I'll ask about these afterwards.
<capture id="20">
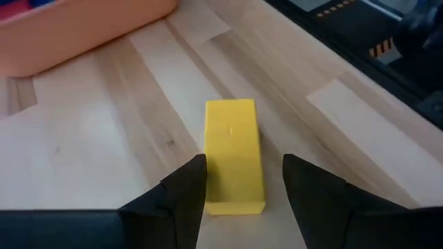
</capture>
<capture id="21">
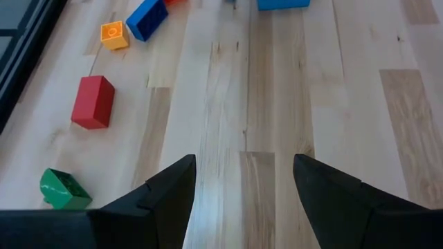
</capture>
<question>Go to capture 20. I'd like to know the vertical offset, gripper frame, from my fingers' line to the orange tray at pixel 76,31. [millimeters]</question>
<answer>Up by 67mm</answer>
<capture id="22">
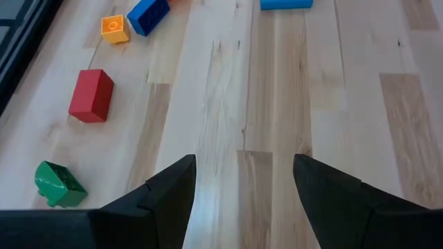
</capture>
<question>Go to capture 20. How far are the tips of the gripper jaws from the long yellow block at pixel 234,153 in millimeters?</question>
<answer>9mm</answer>
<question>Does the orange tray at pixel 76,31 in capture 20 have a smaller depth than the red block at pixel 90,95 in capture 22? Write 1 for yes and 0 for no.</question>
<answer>1</answer>
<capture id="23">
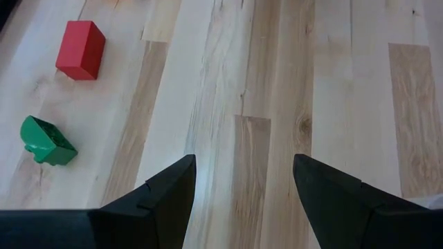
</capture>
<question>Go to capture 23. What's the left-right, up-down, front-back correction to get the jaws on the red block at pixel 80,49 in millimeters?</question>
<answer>Left by 167mm, up by 52mm, forward by 160mm</answer>
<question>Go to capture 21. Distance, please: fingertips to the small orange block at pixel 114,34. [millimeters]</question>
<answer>313mm</answer>
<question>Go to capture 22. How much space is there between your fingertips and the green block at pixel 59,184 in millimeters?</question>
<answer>211mm</answer>
